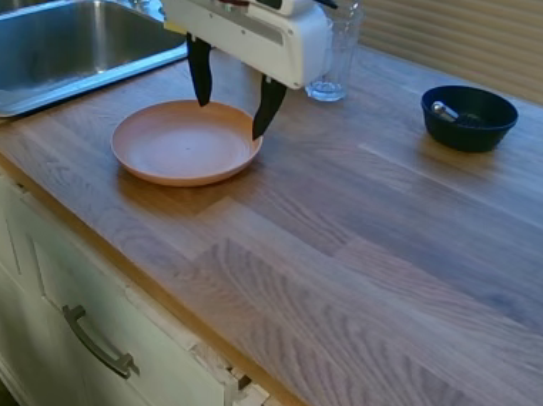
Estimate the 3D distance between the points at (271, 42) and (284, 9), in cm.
5.2
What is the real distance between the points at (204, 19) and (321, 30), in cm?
13.4
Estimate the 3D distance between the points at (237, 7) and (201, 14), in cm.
6.4
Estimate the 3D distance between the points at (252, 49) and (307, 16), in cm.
7.3
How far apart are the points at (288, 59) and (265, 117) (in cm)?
9.0
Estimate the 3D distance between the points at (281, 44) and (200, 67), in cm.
13.7
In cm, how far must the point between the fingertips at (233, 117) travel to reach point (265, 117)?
6.5
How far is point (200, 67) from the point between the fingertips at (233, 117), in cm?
6.9
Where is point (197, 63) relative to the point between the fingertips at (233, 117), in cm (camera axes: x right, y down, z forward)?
-4.1, -6.1, -1.7
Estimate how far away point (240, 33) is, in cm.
55.9
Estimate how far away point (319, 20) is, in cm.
51.1
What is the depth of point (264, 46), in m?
0.543
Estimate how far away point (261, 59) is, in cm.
55.4
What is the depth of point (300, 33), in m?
0.498
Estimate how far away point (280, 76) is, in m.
0.547
